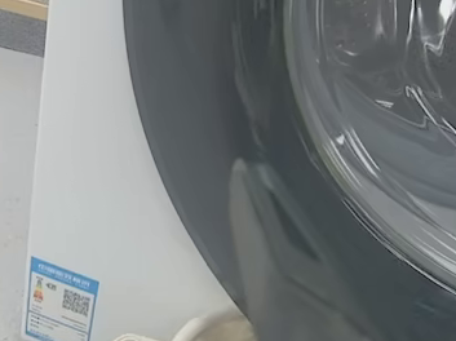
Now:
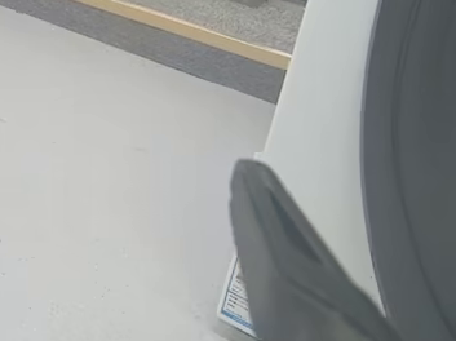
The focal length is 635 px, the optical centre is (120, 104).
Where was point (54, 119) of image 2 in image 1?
out of view
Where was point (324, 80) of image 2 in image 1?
[86, 66]
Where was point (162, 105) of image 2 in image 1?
out of view
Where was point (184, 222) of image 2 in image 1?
out of view
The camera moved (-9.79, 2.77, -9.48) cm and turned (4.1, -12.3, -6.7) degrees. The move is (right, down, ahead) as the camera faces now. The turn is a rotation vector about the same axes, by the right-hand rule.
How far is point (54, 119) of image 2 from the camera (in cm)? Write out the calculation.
Match in image 1: out of view, so can't triangulate
Depth by eye ≈ 105.7 cm
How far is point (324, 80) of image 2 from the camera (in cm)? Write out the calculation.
Match in image 1: (86, 66)
Lens distortion: small
With the camera's turn undone = (86, 66) rotated by (-4.1, 12.3, 6.7) degrees = (225, 116)
Disparity in x = 225 - 324 = -99 px
Pixels from centre = 225 - 120 = 105 px
Depth = (focal length * move right - pixels from centre * move ahead) / disparity = (635 * (-9.79) - 105 * (-9.48)) / (-99) = (-6216.65 - (-995.4)) / (-99) = -5221.25 / (-99) = 52.7 cm
